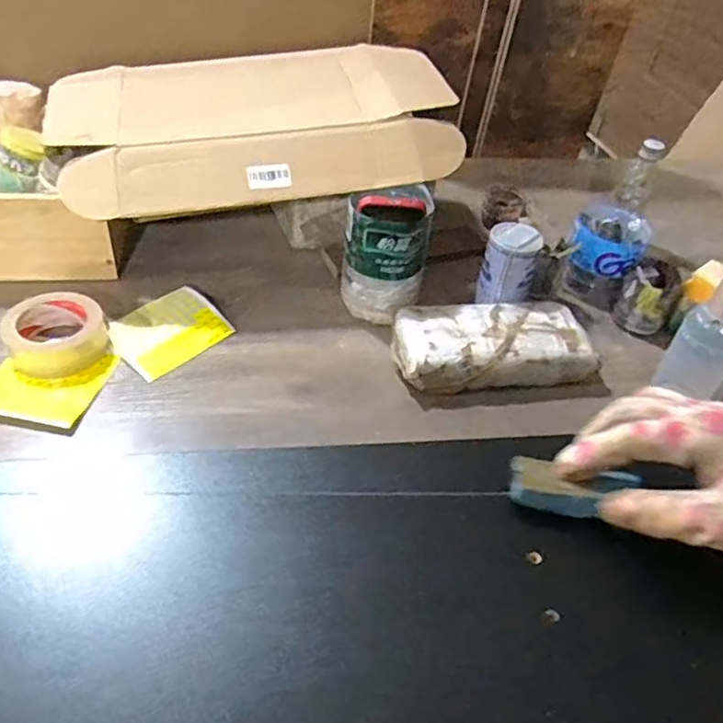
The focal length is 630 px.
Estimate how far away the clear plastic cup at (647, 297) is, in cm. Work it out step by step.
Edge pixels: (665, 260), (631, 334)
Physical size ≈ 10.9 cm
Size in pixels = sqrt((665 - 631)^2 + (334 - 260)^2) = 81 px
Distance = focal length * physical size / size in pixels = 630 * 10.9 / 81 = 84.8 cm
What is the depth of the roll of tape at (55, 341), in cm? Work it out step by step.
Edge pixels: (0, 336), (108, 336)
Physical size ≈ 12.5 cm
Size in pixels = 108 - 0 = 108 px
Distance = focal length * physical size / size in pixels = 630 * 12.5 / 108 = 72.9 cm
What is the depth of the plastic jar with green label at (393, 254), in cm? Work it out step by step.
Edge pixels: (393, 187), (379, 324)
Physical size ≈ 17.6 cm
Size in pixels = sqrt((393 - 379)^2 + (324 - 187)^2) = 138 px
Distance = focal length * physical size / size in pixels = 630 * 17.6 / 138 = 80.3 cm
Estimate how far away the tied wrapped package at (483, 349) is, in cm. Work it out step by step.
Edge pixels: (391, 353), (592, 344)
Physical size ≈ 24.4 cm
Size in pixels = sqrt((592 - 391)^2 + (353 - 344)^2) = 201 px
Distance = focal length * physical size / size in pixels = 630 * 24.4 / 201 = 76.5 cm
